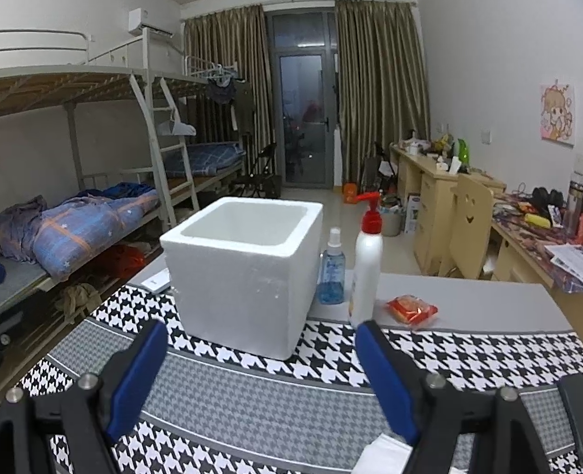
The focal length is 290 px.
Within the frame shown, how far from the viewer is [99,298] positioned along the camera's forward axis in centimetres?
145.2

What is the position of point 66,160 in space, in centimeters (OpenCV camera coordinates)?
(-197.4, -71.8, 189.9)

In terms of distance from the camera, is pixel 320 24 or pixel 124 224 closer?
pixel 124 224

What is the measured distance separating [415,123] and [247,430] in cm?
386.0

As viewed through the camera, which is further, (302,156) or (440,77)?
(302,156)

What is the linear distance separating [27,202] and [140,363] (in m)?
2.502

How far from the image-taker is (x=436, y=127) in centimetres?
298.5

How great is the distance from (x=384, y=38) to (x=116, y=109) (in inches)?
132.10

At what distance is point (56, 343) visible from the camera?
1166 mm

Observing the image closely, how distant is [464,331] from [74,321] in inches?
73.13

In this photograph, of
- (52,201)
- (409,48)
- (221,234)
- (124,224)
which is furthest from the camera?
(409,48)

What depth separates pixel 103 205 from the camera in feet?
4.289

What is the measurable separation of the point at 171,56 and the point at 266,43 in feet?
4.417

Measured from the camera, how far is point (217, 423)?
10.22 inches

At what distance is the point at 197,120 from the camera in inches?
148.07

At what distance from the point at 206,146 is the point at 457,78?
10.304 ft

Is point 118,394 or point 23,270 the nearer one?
point 118,394

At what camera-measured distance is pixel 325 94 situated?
3537mm

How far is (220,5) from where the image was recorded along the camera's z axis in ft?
9.922

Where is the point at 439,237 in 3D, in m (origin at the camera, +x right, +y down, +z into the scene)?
(0.996, -0.006, 1.739)

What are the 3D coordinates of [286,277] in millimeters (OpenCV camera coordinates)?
(-5, 42, 295)

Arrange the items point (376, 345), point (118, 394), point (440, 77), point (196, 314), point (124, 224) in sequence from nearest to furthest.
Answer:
1. point (118, 394)
2. point (376, 345)
3. point (196, 314)
4. point (124, 224)
5. point (440, 77)

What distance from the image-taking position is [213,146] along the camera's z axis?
3575mm
